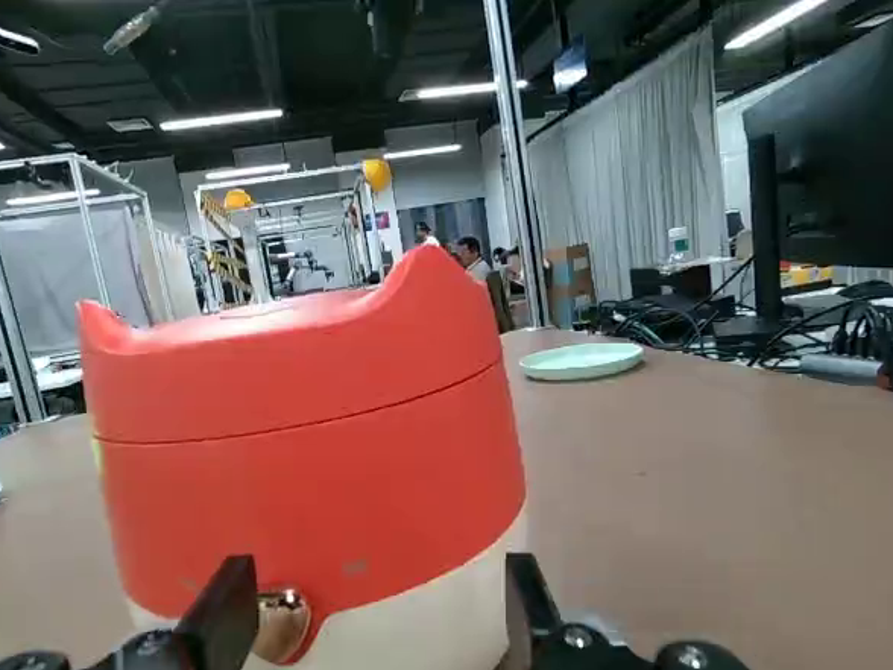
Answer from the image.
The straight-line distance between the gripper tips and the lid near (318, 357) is 64 millimeters.
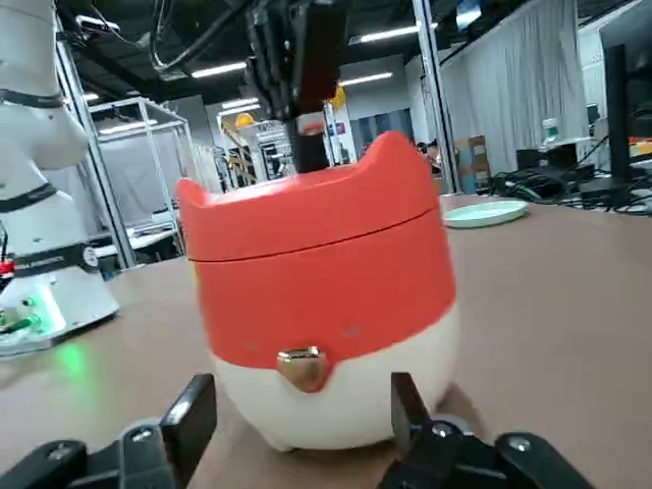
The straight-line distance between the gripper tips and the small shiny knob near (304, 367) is 47 millimeters.
